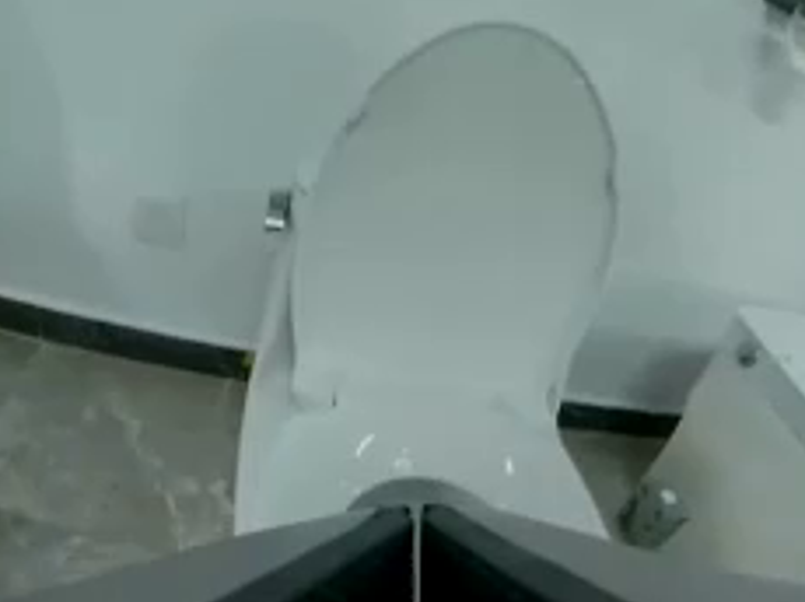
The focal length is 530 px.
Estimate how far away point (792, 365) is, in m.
0.760
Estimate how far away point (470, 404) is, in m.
0.601
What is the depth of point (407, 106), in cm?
50.9
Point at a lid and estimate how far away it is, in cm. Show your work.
Pixel: (453, 239)
Endpoints: (450, 385), (456, 32)
Size in the image = sqrt((456 - 450)^2 + (385 - 32)^2) = 353 px
Real size ≈ 39.1 cm
Depth = focal length * real size / size in the image = 530 * 39.1 / 353 = 58.7 cm
